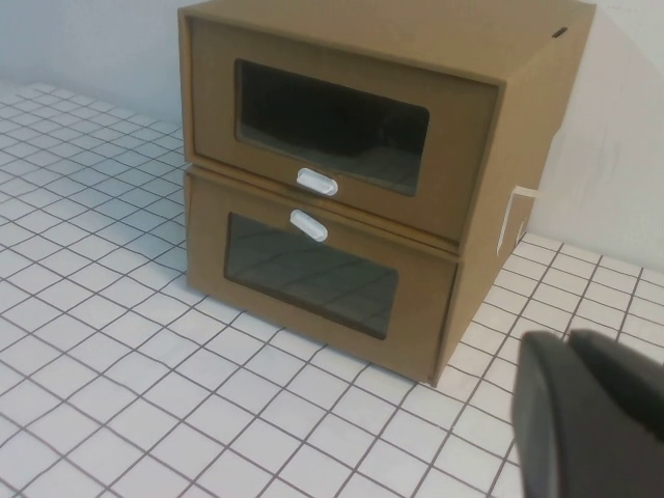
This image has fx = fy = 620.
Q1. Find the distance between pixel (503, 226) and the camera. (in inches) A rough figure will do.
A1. Approximately 25 in

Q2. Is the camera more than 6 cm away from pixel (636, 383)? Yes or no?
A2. Yes

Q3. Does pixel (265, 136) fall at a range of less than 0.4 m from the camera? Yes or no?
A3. No

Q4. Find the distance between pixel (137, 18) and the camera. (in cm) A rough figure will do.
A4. Approximately 104 cm

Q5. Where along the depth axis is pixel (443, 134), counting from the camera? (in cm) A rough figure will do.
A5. Approximately 47 cm

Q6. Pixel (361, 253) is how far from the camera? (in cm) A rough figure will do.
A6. Approximately 55 cm

